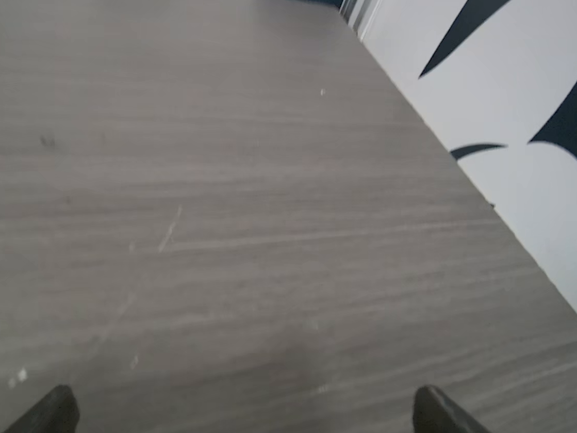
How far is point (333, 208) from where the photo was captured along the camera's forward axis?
0.224 metres

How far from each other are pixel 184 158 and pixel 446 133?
31.3 centimetres

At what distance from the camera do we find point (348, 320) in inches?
6.96

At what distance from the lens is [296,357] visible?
15.5 centimetres

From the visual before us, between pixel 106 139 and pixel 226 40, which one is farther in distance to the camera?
pixel 226 40

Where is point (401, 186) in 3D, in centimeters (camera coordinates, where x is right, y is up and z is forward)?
(8.2, 2.2, 26.7)

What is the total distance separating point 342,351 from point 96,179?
0.146m

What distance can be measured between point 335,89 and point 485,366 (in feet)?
0.778

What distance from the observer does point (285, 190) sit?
0.218 meters

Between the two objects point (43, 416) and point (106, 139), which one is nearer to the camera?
point (43, 416)

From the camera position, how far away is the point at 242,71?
0.947ft

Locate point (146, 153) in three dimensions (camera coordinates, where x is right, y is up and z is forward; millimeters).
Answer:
(-84, 35, 194)

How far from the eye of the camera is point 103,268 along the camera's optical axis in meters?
0.145

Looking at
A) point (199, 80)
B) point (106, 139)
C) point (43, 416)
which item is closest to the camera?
point (43, 416)

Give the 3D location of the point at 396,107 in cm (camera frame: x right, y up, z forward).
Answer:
(10.4, 10.1, 35.1)

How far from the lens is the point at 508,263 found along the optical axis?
0.836 ft

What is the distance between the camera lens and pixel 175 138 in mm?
210

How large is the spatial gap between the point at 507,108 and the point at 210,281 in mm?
334

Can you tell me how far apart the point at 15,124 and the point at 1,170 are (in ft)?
0.108

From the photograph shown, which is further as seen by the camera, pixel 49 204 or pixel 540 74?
pixel 540 74

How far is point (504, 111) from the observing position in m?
0.354

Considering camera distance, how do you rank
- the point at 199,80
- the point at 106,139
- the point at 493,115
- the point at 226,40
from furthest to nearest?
the point at 493,115, the point at 226,40, the point at 199,80, the point at 106,139

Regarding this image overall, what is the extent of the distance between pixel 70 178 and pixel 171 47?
0.158 metres
